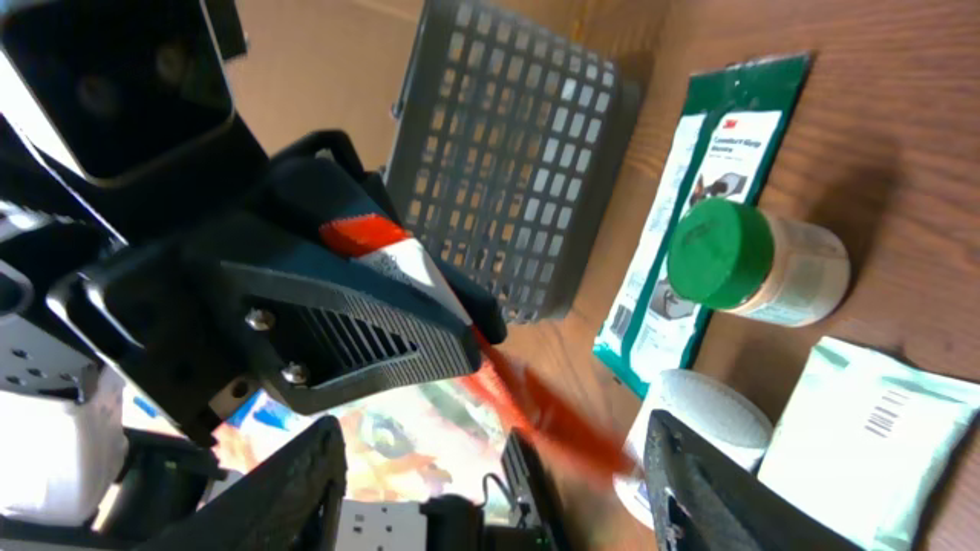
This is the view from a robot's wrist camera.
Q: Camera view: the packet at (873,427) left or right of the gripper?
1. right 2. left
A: 1. right
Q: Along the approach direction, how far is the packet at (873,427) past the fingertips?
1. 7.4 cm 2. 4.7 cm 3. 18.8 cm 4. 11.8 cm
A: 4. 11.8 cm
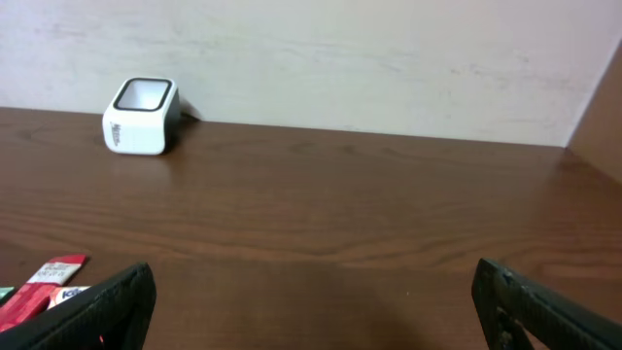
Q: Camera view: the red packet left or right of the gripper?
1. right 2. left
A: 2. left
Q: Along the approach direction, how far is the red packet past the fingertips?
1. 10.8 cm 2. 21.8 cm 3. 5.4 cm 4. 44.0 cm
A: 1. 10.8 cm
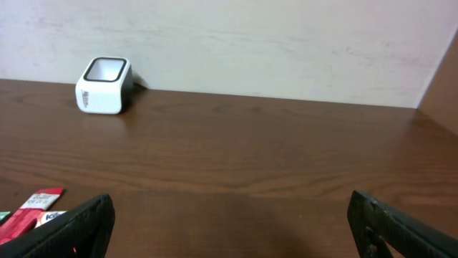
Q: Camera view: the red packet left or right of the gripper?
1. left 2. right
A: 1. left
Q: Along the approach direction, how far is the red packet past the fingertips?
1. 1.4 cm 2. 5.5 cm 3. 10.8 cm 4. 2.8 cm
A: 3. 10.8 cm
